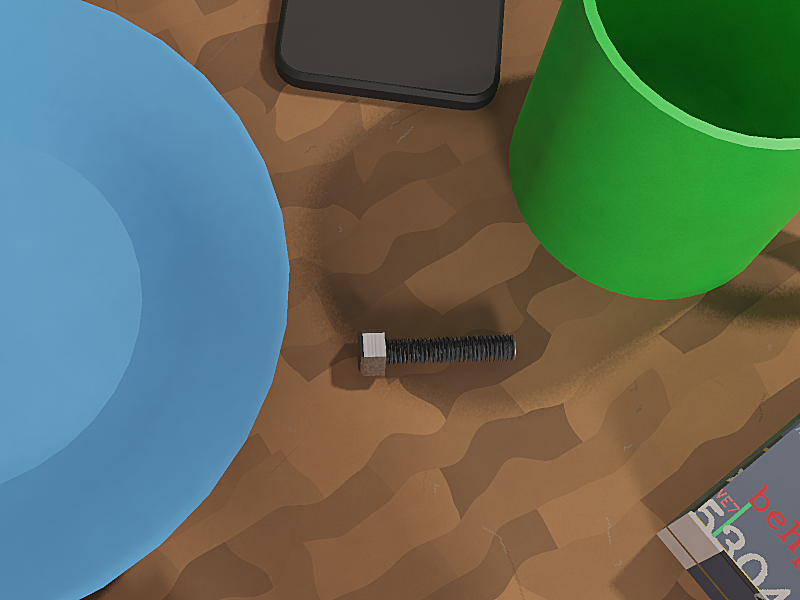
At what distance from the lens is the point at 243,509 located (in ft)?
1.069

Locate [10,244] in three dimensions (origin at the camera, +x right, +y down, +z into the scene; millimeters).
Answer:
(-114, -16, 344)

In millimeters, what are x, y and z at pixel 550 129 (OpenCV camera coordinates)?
(42, -48, 328)

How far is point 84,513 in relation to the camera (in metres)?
0.307

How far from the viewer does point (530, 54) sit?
0.394 metres

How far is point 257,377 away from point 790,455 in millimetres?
146

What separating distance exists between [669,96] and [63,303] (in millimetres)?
204

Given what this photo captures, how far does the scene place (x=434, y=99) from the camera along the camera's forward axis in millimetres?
376

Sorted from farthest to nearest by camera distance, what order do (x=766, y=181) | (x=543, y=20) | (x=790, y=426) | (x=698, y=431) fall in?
1. (x=543, y=20)
2. (x=698, y=431)
3. (x=790, y=426)
4. (x=766, y=181)

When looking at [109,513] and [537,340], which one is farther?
[537,340]

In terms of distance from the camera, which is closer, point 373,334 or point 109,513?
point 109,513

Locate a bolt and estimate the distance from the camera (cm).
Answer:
(428,350), 34.0 cm

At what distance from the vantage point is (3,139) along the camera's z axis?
35.7cm

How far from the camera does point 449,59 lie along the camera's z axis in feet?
1.245

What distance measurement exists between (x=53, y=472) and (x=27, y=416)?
0.061 feet

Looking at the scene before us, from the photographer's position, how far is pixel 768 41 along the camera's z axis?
36.1cm

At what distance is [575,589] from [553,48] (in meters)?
0.149

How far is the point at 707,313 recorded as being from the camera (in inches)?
14.32
